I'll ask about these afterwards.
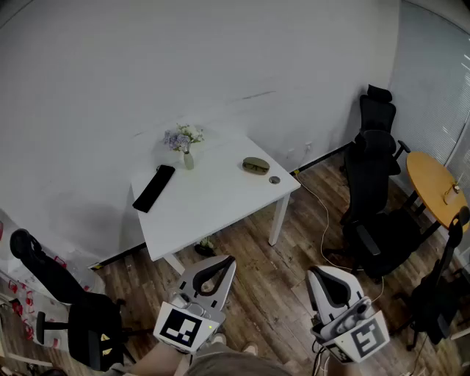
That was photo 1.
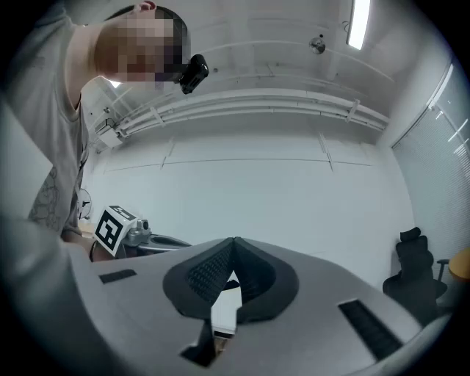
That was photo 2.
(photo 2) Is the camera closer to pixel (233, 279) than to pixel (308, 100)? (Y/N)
Y
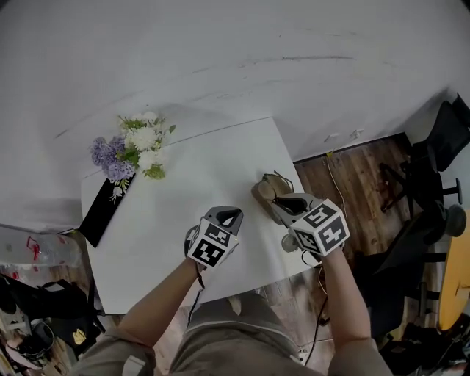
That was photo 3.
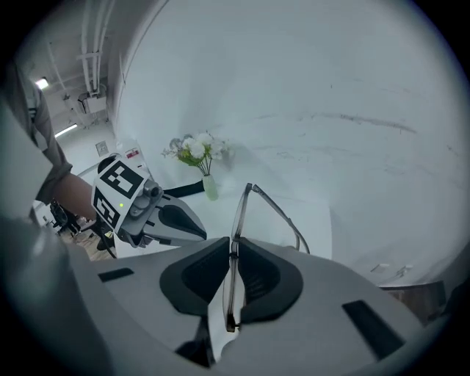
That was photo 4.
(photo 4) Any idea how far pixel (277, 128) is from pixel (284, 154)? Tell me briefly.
It's about 91 millimetres.
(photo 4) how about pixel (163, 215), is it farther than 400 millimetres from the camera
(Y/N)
N
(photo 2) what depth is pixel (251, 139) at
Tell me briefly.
It's roughly 1419 millimetres from the lens.
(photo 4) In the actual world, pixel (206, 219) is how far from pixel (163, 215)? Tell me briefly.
~282 millimetres
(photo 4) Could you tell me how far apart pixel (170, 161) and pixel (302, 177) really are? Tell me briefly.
Just about 910 millimetres.
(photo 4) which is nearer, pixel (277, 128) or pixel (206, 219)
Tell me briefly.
Pixel (277, 128) is nearer.
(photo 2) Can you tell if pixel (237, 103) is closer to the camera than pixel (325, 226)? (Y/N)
N
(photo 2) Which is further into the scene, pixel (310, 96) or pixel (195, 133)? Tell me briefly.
The more distant is pixel (195, 133).
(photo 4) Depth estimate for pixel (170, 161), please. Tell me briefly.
The camera is 809 millimetres from pixel (170, 161).
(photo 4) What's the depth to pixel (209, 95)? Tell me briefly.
The depth is 376 millimetres.
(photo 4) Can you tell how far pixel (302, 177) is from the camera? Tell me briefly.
Maybe 357 millimetres.
